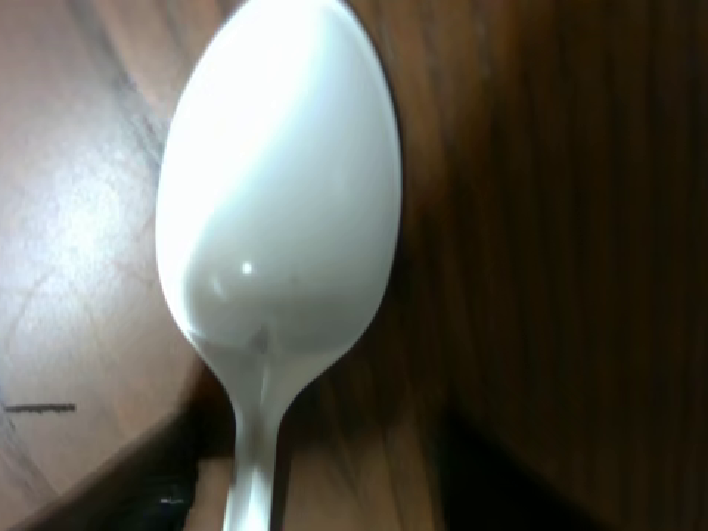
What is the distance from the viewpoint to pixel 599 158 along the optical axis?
3.07 inches

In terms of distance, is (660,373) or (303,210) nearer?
(303,210)

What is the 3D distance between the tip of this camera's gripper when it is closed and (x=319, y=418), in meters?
0.005

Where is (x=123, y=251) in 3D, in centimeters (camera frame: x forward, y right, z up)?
(7.7, -3.9, 0.2)

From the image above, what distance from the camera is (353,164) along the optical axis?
0.07 m

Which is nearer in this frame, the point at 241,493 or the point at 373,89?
the point at 373,89

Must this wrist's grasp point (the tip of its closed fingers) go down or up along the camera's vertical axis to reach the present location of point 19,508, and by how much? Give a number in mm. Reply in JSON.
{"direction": "down", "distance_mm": 20}

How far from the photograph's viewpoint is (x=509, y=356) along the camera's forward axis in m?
0.09

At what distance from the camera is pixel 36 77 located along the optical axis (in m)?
0.07

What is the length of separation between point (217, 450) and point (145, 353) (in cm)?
2.6

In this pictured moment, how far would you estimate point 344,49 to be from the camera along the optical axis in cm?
6.7

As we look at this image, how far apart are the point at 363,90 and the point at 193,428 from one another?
0.06 metres

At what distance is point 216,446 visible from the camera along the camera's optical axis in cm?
9.4

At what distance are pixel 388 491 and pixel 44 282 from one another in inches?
3.17

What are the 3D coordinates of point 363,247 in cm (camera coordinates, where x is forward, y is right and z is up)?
(7.7, 0.1, 0.3)

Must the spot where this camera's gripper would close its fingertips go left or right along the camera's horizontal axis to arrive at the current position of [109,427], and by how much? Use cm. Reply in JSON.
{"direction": "left", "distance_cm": 3.9}

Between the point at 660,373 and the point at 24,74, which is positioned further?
the point at 660,373

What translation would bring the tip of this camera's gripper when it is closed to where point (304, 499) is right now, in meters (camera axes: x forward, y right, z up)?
(0.008, -0.001, -0.017)

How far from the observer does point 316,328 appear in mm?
79

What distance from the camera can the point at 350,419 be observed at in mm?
95

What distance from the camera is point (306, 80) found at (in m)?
0.07

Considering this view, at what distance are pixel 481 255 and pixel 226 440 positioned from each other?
60 millimetres

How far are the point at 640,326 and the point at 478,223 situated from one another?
0.04 m

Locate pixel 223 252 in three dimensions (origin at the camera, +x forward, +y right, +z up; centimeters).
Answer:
(7.4, -2.1, 0.2)

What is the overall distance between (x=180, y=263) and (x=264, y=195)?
0.02 meters
